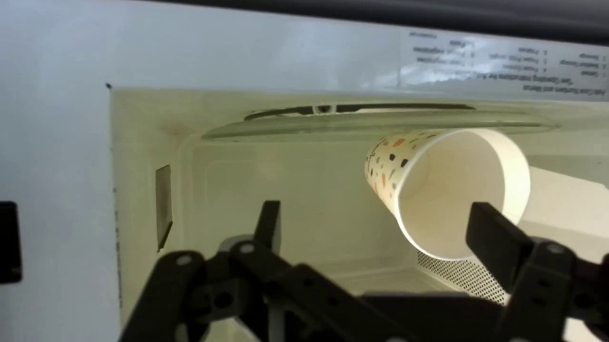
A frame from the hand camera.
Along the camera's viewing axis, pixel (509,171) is 23 centimetres out.
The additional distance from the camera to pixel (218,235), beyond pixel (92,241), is 32 centimetres.
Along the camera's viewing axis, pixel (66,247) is 12 centimetres out.
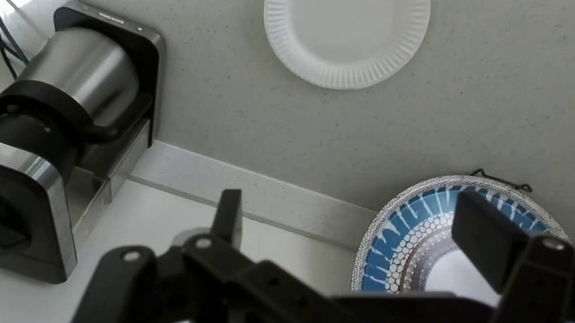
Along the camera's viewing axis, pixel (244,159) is 79 centimetres out.
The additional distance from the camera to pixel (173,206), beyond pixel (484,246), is 63 centimetres.
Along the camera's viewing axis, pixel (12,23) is 65 centimetres out.
